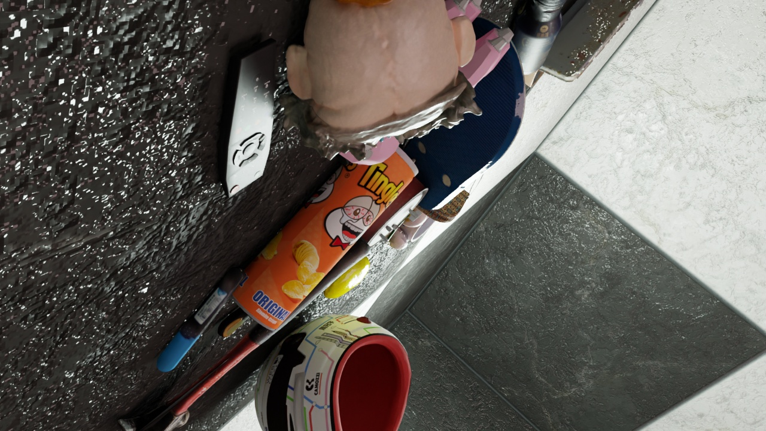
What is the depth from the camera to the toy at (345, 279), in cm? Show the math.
Opposite edges: (326, 298), (369, 261)
Actual size across the line of sight: about 9.2 cm
Size in the image = sqrt((369 - 326)^2 + (298 - 261)^2) = 57 px
Focal length: about 550 px
Distance from the camera = focal length * actual size / size in the image = 550 * 9.2 / 57 = 88.8 cm
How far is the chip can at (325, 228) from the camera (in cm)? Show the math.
Opposite edges: (396, 150), (246, 314)
Actual size across the line of sight: about 22.0 cm
Size in the image = sqrt((396 - 246)^2 + (314 - 150)^2) = 222 px
Distance from the camera = focal length * actual size / size in the image = 550 * 22.0 / 222 = 54.5 cm
